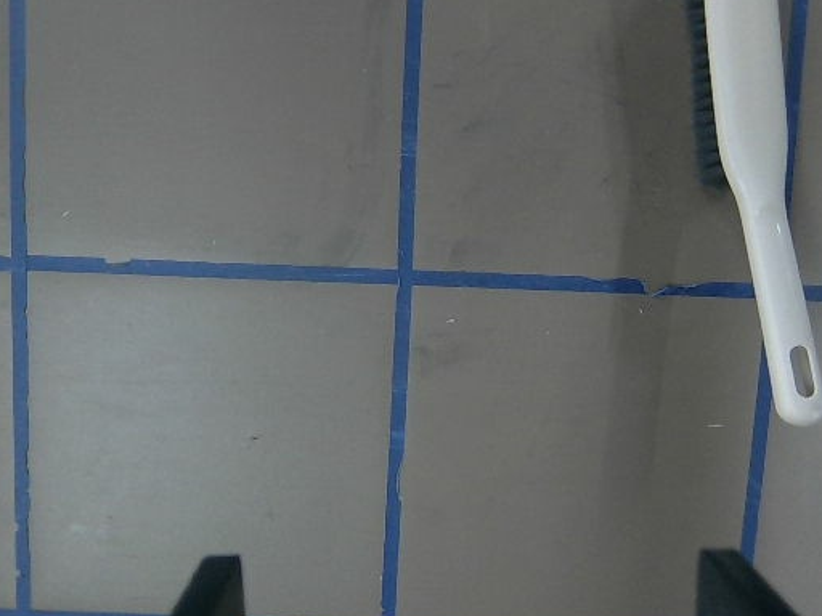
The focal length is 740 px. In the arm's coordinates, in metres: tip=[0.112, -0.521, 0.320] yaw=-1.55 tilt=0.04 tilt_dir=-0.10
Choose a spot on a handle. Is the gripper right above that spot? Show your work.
Handle: pixel (798, 392)
Going straight down, the gripper lands at: (429, 362)
Gap right in the picture ≈ 0.198 m
Gap up in the picture ≈ -0.009 m
Picture right, in the arm's axes = (cos(yaw), sin(yaw)) = (cos(-1.55), sin(-1.55)) = (0.021, -1.000)
Picture up, in the arm's axes = (-sin(yaw), cos(yaw)) = (1.000, 0.021)
Move = gap right × picture right + gap up × picture up = 0.198 × (0.021, -1.000) + (-0.009) × (1.000, 0.021) = (-0.005, -0.198) m
New position = tip + move = (0.112, -0.521) + (-0.005, -0.198) = (0.107, -0.719) m
Distance to move = √((-0.005)² + (-0.198)²) = 0.198 m
Lined up (within 0.02 m)? 0.198 ≥ 0.02, so no
